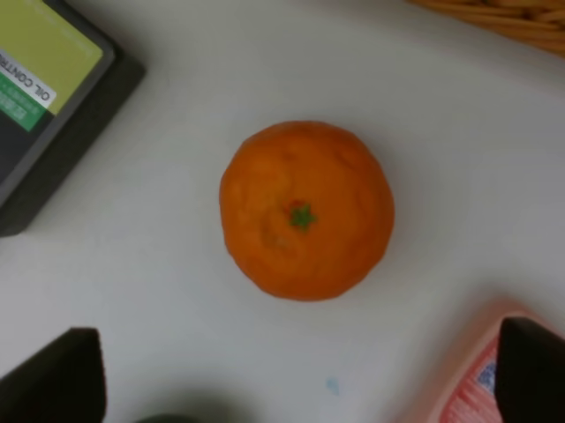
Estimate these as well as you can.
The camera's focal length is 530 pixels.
**Question:** If paper is unrolled rightward across the image from beyond both, which of the pump bottle @ 44,98 or the orange @ 306,211 vanishes under it first?
**Answer:** The pump bottle.

**Question:** If you cut the photo in half but wanted to keep the pump bottle @ 44,98, which half would you keep, left or right?
**Answer:** Left.

